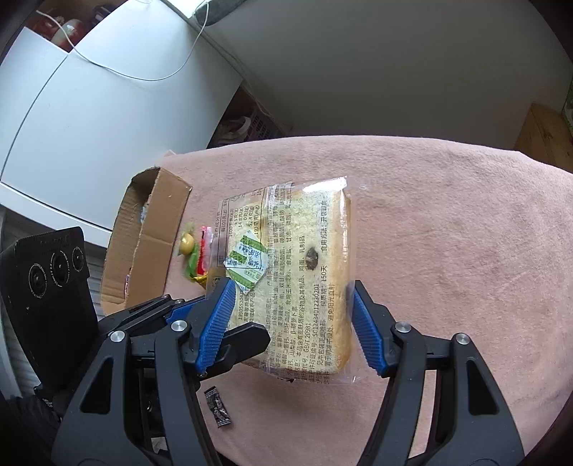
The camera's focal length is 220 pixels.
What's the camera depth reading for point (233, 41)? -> 47.1 cm
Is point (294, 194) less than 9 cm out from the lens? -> nope
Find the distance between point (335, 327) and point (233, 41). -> 73.5 cm
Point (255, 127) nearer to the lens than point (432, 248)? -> nope
